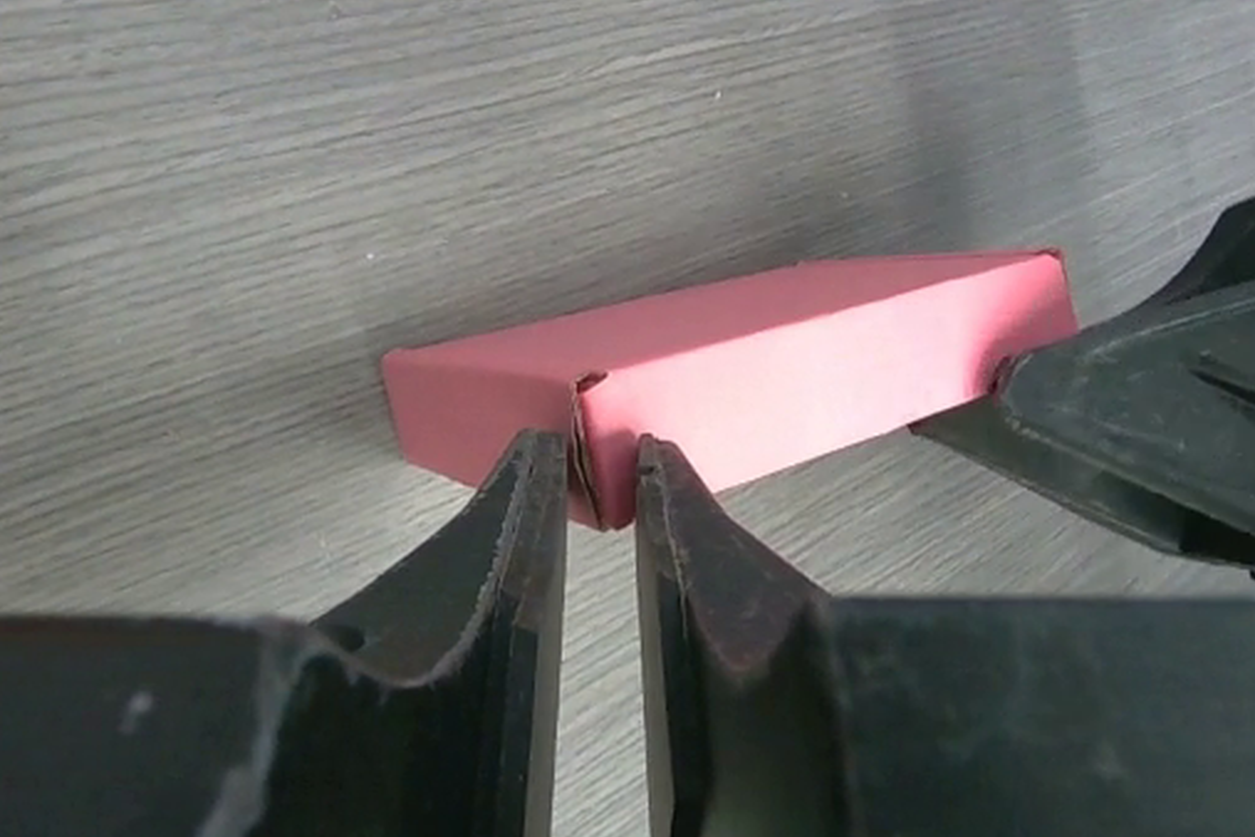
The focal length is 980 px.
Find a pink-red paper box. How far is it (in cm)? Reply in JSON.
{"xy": [773, 370], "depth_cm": 17.0}
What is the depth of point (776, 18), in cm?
27.2
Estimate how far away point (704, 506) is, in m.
0.111
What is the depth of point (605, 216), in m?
0.242
